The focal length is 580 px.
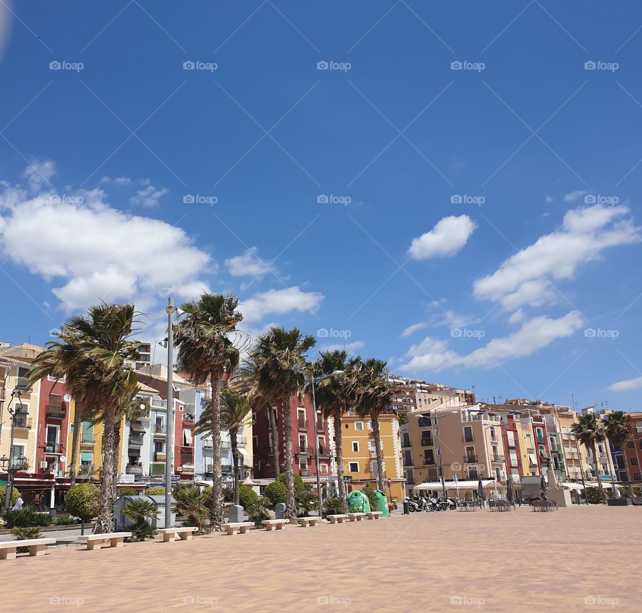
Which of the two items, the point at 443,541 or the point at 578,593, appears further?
the point at 443,541

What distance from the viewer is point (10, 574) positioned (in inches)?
464

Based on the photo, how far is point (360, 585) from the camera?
9.44 meters

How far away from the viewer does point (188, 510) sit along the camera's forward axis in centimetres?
2336

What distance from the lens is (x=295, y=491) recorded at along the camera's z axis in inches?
1626

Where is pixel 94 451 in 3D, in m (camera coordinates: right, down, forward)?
(-20.45, 13.11, 52.19)

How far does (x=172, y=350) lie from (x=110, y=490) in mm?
5653

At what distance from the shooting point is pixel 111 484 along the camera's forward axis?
20.7 m

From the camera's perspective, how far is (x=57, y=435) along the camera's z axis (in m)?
48.6

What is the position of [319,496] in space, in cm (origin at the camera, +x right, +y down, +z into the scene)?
(-9, 1065, 3241)

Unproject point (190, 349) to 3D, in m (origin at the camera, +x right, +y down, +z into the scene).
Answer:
(-6.02, 2.01, 26.75)

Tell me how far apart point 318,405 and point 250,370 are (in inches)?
409

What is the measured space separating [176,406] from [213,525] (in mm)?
35705

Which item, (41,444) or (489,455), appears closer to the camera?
(41,444)

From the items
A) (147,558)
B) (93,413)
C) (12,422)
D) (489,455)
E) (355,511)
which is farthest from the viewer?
(489,455)

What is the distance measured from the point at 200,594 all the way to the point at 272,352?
79.6 ft

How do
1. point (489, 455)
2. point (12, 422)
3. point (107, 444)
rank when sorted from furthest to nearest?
point (489, 455) → point (12, 422) → point (107, 444)

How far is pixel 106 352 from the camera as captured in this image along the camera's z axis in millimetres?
20688

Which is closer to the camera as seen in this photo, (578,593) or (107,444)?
(578,593)

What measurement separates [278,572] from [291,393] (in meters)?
22.7

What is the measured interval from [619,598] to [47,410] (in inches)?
1915

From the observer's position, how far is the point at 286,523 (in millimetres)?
30562

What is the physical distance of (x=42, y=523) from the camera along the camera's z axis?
30.0 metres
